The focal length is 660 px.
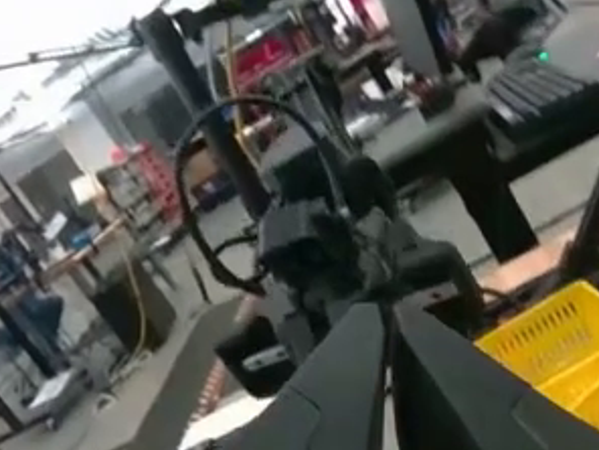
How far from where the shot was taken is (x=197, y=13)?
108.3 cm

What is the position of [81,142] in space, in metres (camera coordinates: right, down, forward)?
(-1.547, -0.587, 4.742)

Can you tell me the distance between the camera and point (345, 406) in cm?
6.9

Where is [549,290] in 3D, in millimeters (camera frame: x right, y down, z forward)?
(276, 72, 709)

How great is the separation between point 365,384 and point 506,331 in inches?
21.71

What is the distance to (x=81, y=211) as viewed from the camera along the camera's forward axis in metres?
4.715

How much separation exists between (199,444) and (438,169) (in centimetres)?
53.8

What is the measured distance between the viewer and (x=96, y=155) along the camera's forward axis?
4.766 metres

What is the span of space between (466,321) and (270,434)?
387mm

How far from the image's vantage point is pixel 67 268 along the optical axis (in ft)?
14.711

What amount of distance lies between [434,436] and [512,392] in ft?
0.038

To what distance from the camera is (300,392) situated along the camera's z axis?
0.073 metres

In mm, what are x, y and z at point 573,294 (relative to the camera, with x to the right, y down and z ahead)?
(248, 63, 582)

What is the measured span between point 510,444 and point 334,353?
1.13 inches

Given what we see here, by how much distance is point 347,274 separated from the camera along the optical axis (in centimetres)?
44.6

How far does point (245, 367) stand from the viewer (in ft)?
1.563

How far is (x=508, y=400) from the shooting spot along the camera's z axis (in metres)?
0.070
